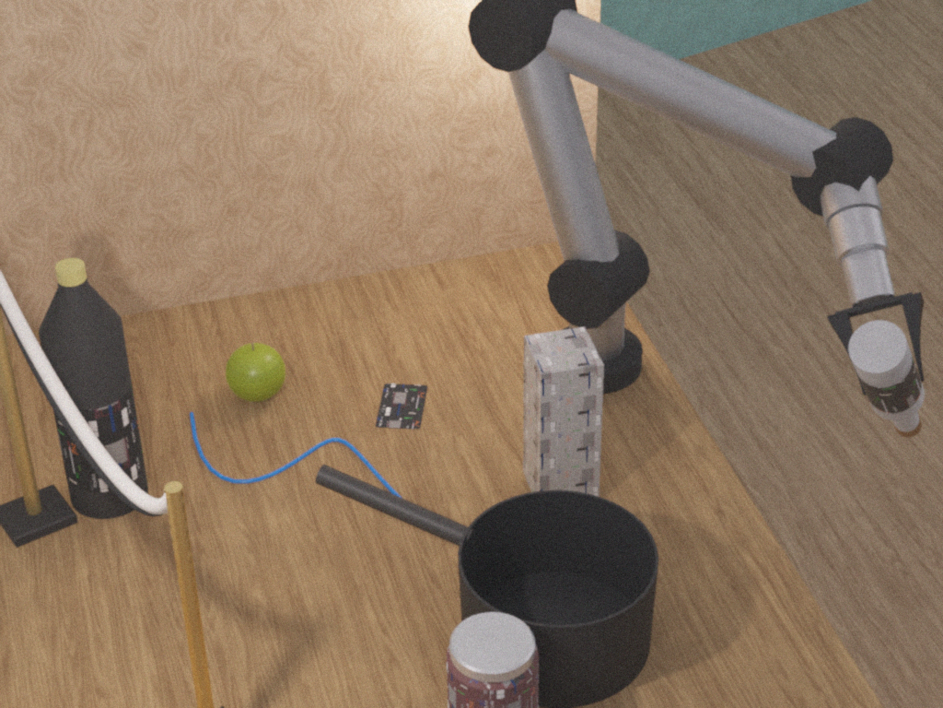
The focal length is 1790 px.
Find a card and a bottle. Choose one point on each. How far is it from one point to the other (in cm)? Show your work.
Card: pixel (401, 406), depth ~ 216.7 cm
Bottle: pixel (889, 374), depth ~ 186.7 cm
Offset in the image plane ~ 52.1 cm
Depth offset = 216.7 - 186.7 = 30.0 cm
Straight-line distance = sqrt(offset in the image plane**2 + depth offset**2) = sqrt(52.1**2 + 30.0**2) = 60.1 cm
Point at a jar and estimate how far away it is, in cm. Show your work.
Location: (492, 663)
Edge pixels: (447, 660), (538, 660)
Size in the image = 538 - 447 = 91 px
Physical size ~ 8.4 cm
Depth = focal length * physical size / size in the image = 1790 * 8.4 / 91 = 165.2 cm
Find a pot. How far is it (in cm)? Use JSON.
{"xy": [549, 580], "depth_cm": 191.5}
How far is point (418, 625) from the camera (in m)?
1.87
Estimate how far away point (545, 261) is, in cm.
242.1
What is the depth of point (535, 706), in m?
1.69
